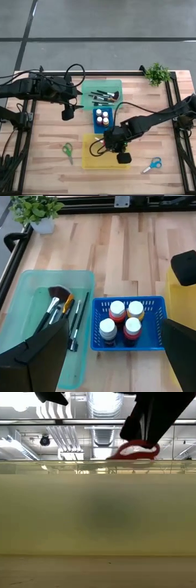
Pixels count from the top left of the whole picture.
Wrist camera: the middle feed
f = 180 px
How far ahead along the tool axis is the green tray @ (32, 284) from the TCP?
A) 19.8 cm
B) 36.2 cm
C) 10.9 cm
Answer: B
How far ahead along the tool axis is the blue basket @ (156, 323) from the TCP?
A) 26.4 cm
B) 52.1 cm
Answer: A
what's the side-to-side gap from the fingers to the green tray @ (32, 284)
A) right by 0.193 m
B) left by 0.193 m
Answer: B
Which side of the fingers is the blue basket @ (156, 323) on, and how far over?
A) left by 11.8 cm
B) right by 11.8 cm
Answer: B
